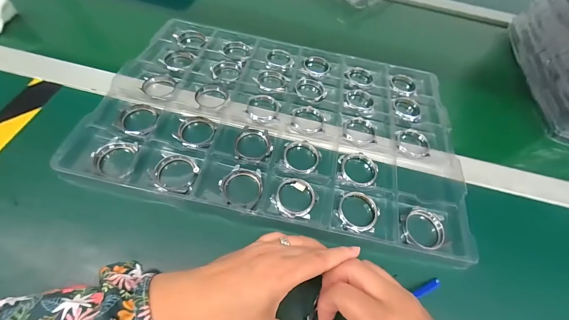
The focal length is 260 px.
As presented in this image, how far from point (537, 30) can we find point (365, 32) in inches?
16.47

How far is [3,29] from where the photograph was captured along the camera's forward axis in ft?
1.333

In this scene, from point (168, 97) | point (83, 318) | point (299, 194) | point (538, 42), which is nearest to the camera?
point (83, 318)

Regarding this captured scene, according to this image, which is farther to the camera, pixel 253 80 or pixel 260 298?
pixel 253 80

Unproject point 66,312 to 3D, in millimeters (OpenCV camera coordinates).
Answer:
(-141, 98, 166)

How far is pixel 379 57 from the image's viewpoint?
81.4 cm

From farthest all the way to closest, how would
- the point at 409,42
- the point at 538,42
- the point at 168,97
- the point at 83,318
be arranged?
1. the point at 409,42
2. the point at 538,42
3. the point at 168,97
4. the point at 83,318

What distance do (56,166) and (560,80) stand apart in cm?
69.5

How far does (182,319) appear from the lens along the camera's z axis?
0.176 metres

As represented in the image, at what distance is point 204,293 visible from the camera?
0.188 m

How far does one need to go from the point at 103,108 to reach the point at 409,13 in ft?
2.538

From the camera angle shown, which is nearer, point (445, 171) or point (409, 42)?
point (445, 171)

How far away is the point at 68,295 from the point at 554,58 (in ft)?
2.284

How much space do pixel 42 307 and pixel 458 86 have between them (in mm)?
872

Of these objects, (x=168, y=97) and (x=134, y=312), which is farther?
(x=168, y=97)

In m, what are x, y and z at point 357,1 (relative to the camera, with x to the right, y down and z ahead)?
(0.149, -0.324, 0.528)

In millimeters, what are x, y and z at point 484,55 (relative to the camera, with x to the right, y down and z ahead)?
(482, -251, 622)

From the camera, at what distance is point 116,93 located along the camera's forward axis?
13.28 inches

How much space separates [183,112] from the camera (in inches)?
13.45

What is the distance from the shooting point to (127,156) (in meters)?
0.298

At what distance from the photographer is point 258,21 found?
0.677 metres

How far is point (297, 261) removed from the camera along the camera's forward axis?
0.671ft
